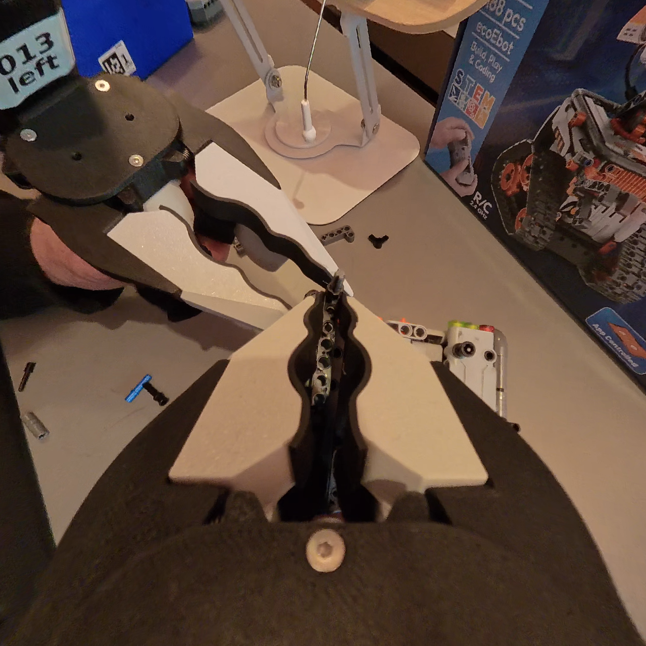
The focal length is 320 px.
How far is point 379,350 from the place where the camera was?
97 mm

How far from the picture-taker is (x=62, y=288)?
23.2cm

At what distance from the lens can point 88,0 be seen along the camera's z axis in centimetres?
33.3

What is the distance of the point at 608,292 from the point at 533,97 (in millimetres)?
146

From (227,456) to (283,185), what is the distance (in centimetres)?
32.1

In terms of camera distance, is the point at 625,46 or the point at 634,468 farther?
the point at 634,468

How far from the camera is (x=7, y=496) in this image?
21.9cm

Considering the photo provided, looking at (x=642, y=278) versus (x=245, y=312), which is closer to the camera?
(x=245, y=312)

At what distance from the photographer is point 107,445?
244 millimetres

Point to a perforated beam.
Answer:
[321, 358]

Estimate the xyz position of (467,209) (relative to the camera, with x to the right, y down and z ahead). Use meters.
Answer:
(0.143, -0.112, 0.320)

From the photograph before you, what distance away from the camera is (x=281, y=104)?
1.264ft

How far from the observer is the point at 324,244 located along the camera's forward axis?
0.308 meters

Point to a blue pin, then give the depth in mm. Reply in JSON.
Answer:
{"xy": [137, 388], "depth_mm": 256}

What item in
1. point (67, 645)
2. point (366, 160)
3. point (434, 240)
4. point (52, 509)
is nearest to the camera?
point (67, 645)

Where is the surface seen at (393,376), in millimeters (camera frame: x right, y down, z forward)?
(19, 15, 87)

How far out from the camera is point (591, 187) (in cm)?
21.0

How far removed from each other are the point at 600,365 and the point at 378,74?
16.27 inches

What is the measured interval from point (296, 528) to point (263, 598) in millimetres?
10
